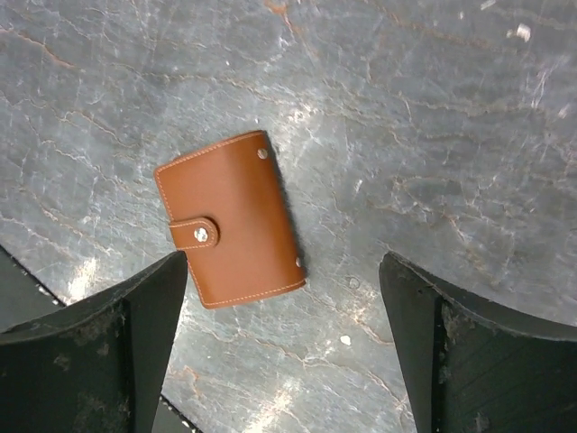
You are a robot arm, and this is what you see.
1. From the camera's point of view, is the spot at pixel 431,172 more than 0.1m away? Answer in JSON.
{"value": true}
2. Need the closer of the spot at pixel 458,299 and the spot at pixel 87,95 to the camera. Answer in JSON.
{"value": "spot at pixel 458,299"}
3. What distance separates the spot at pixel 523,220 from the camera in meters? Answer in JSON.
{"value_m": 0.194}
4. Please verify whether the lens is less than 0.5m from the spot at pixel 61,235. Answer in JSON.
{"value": true}
